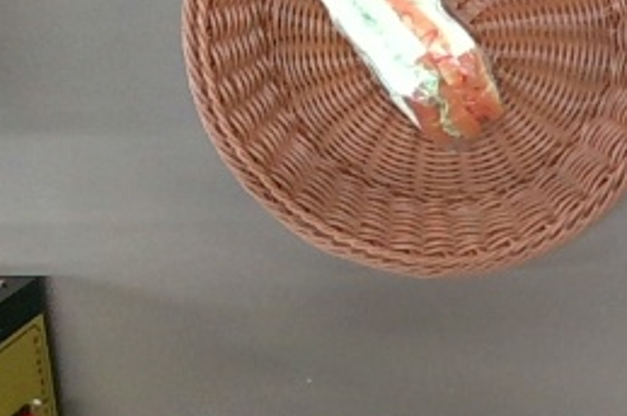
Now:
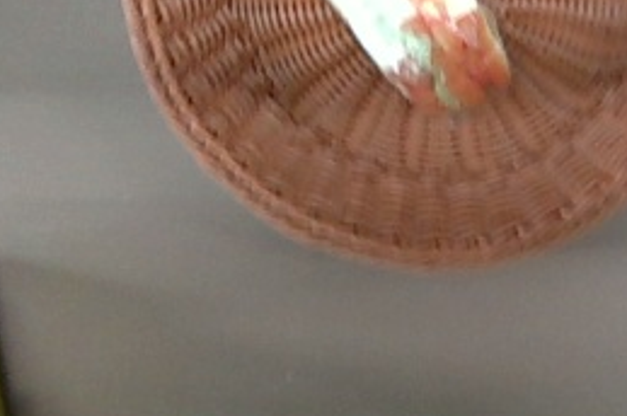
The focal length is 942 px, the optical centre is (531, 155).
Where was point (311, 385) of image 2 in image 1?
[328, 389]
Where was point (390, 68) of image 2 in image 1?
[405, 97]
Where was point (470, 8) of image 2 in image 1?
[470, 48]
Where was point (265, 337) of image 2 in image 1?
[288, 345]
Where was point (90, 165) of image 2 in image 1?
[143, 193]
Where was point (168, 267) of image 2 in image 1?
[206, 283]
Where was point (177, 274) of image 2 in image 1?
[214, 289]
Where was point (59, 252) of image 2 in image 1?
[112, 270]
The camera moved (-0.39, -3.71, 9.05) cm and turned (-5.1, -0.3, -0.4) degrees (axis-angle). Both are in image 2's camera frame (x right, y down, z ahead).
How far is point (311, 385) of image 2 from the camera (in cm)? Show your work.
In image 1: (328, 389)
Lens distortion: small
With the camera's turn undone = (328, 389) rotated by (5.1, 0.3, 0.4) degrees = (335, 300)
Shift in y = 300 - 385 = -85 px
Pixels from centre = 300 - 155 = 145 px
Depth = (focal length × move down - pixels from centre × move ahead) / shift = (942 × (-3.71) - 145 × 9.05) / (-85) = (-3494.82 - 1312.25) / (-85) = -4807.07 / (-85) = 56.6 cm
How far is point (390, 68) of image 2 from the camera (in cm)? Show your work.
In image 1: (405, 97)
Lens distortion: small
With the camera's turn undone = (405, 97) rotated by (5.1, 0.3, 0.4) degrees = (410, 11)
Shift in y = 11 - 68 = -57 px
Pixels from centre = 11 - 155 = -144 px
Depth = (focal length × move down - pixels from centre × move ahead) / shift = (942 × (-3.71) - (-144) × 9.05) / (-57) = (-3494.82 - (-1303.2)) / (-57) = -2191.62 / (-57) = 38.4 cm
